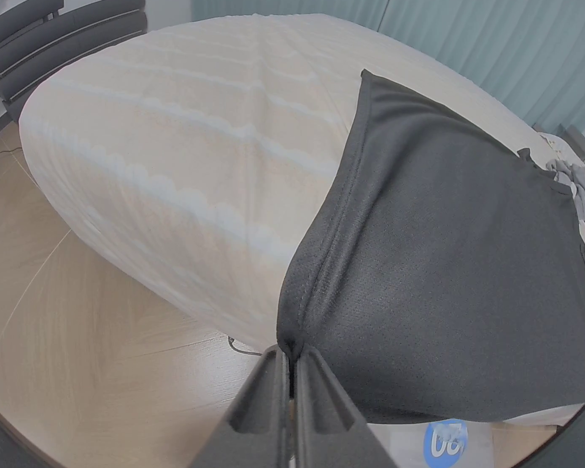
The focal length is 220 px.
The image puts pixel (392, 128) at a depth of 196 mm.
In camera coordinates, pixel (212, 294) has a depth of 191 mm.
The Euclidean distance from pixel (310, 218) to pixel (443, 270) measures 103 mm.
